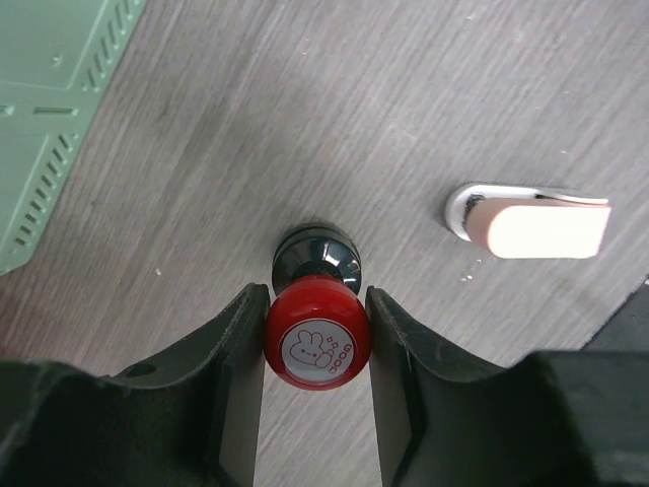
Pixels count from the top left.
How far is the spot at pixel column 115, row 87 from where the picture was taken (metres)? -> 0.170 meters
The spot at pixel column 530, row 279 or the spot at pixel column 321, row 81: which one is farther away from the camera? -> the spot at pixel column 530, row 279
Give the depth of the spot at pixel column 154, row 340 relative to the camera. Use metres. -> 0.209 meters
